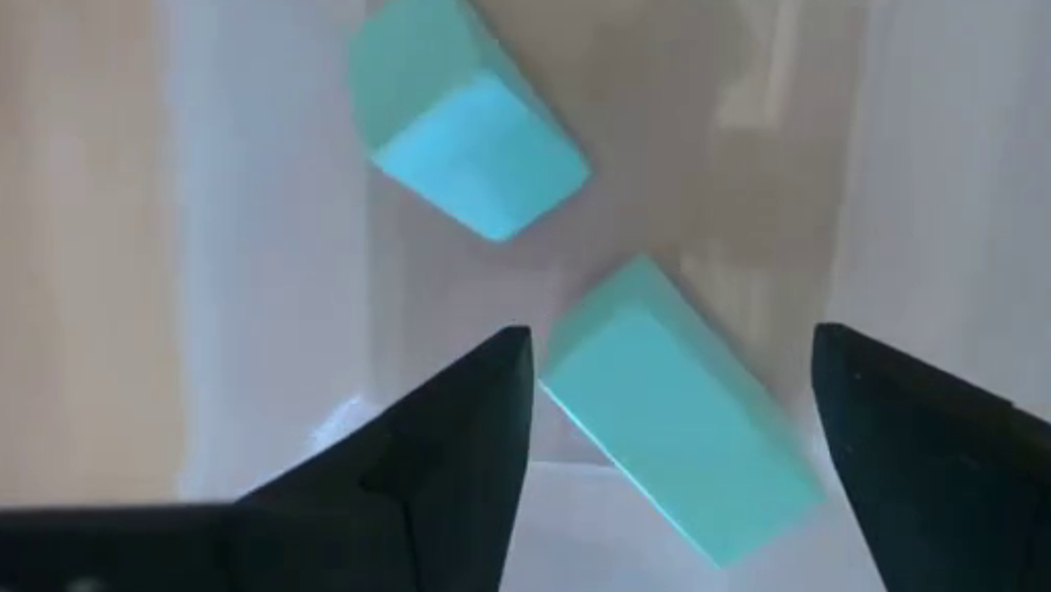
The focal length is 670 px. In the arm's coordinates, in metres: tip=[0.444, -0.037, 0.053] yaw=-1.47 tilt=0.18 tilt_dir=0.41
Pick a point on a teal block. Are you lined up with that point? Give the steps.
Teal block: pixel (681, 406)
Where the gripper would land: (673, 302)
Error right in the picture ≈ 0.002 m
Error up in the picture ≈ -0.019 m
Picture right, in the arm's axes = (cos(yaw), sin(yaw)) = (cos(-1.47), sin(-1.47)) = (0.101, -0.995)
Picture up, in the arm's axes = (-sin(yaw), cos(yaw)) = (0.995, 0.101)
Move = error right · picture right + error up · picture up = 0.002 · (0.101, -0.995) + (-0.019) · (0.995, 0.101) = (-0.019, -0.004) m
Target = tip + move = (0.444, -0.037) + (-0.019, -0.004) = (0.425, -0.041) m
Length of the move = √((-0.019)² + (-0.004)²) = 0.019 m
Lined up (within 0.02 m)? 0.019 < 0.02, so yes
